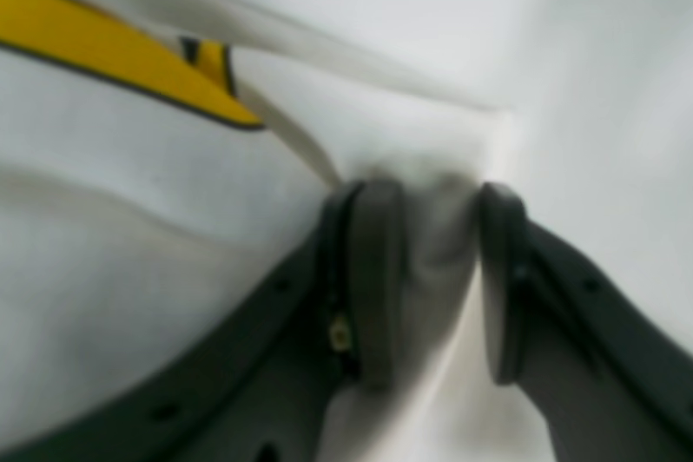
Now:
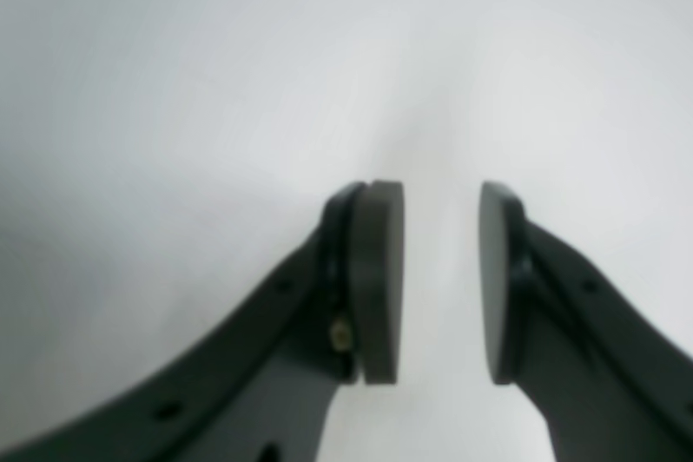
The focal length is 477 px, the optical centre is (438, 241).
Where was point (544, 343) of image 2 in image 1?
on the gripper
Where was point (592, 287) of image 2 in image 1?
on the gripper
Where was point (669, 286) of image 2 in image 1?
out of view
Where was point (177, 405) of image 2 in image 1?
on the gripper
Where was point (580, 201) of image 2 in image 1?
hidden
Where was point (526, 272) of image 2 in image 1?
on the gripper
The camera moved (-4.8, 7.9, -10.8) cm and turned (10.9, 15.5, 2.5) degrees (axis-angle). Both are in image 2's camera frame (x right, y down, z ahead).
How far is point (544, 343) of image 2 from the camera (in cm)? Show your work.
Same point in image 1: it moves with the camera, so can't triangulate
Depth ≈ 8.4 cm
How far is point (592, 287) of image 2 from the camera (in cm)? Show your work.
Same point in image 1: it moves with the camera, so can't triangulate
Depth ≈ 8.2 cm
